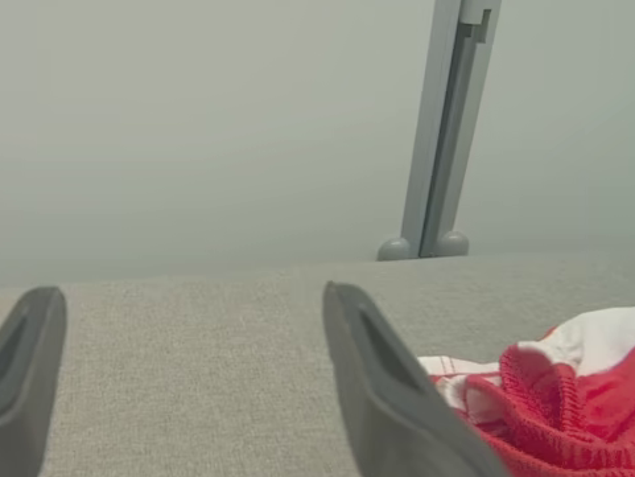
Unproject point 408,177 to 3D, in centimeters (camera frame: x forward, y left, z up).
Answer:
(79.3, -10.3, 7.2)

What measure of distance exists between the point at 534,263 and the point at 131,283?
11.98 inches

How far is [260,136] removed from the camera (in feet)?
2.348

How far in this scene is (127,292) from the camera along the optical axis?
0.429 meters

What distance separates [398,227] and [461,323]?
40.2 cm

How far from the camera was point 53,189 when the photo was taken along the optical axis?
0.669m

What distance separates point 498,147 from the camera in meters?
0.814

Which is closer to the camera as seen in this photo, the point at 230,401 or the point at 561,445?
the point at 561,445

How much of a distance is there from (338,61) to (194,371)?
1.478ft

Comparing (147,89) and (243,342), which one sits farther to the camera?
(147,89)

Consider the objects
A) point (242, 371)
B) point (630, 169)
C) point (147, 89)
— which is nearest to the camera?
point (242, 371)

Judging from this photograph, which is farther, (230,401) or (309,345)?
(309,345)

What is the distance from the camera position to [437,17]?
721 mm

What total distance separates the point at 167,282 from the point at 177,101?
288 millimetres

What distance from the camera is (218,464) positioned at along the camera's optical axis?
0.292 meters

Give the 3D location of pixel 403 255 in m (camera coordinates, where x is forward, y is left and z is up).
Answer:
(0.835, -0.103, -0.021)

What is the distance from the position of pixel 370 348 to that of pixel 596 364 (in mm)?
281

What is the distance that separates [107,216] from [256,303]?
1.123 feet

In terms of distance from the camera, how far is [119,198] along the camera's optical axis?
0.696 m

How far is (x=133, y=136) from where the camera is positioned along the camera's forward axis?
672mm

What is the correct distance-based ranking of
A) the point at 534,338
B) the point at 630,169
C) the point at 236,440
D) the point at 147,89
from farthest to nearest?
1. the point at 630,169
2. the point at 147,89
3. the point at 534,338
4. the point at 236,440

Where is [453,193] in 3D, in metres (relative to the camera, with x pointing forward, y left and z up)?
(0.825, -0.160, 0.054)

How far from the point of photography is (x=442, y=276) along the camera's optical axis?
491mm
